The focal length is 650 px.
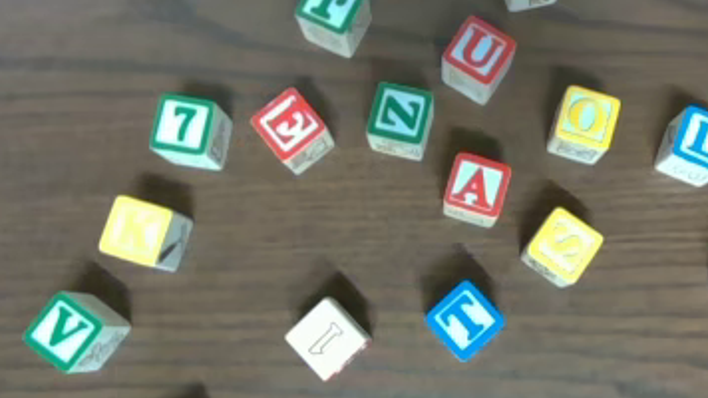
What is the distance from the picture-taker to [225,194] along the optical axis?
1.240ft

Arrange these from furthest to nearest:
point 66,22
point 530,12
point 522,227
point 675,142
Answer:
point 66,22 > point 530,12 > point 522,227 > point 675,142

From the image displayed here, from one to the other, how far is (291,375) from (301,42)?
0.621ft

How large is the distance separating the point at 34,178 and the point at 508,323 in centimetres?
27.6

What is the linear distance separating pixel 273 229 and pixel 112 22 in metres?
0.156

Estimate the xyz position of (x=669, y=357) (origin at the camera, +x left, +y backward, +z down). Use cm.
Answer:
(-17.3, -32.9, 8.7)

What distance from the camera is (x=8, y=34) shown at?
0.414 metres

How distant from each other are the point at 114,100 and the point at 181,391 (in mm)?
169

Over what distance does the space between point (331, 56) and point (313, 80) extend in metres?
0.018

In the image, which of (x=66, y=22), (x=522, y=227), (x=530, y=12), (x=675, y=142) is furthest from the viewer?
(x=66, y=22)

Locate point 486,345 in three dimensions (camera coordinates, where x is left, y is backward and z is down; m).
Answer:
(-0.072, -0.343, 0.080)

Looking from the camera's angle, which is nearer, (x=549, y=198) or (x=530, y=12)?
(x=549, y=198)

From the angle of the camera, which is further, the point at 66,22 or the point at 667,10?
the point at 66,22

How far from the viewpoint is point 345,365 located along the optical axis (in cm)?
35.0

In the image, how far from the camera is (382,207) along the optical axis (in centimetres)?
36.6

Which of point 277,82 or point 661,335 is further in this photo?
point 277,82

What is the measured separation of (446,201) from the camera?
1.092 feet

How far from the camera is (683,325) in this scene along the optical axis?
33.2 centimetres

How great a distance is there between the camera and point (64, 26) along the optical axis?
411 mm

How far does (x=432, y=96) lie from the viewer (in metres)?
0.344

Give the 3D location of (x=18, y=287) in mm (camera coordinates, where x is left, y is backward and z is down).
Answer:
(180, -381, 49)

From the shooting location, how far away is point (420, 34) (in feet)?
1.263

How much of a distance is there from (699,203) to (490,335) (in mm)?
147
